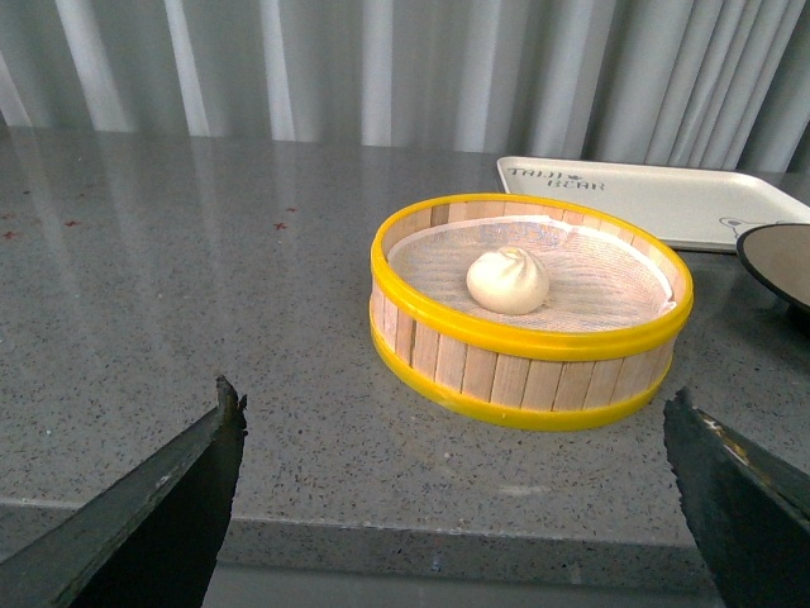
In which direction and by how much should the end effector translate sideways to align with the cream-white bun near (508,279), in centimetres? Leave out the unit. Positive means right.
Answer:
6.2
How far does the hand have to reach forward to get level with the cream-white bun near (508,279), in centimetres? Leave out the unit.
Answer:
23.1
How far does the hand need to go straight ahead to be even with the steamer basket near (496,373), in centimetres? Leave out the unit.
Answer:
15.0
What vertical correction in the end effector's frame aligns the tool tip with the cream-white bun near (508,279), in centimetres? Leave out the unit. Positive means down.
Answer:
8.3
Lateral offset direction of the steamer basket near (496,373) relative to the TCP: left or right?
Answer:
right
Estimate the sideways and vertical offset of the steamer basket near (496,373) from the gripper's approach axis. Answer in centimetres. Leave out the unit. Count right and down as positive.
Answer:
4.3, 10.2
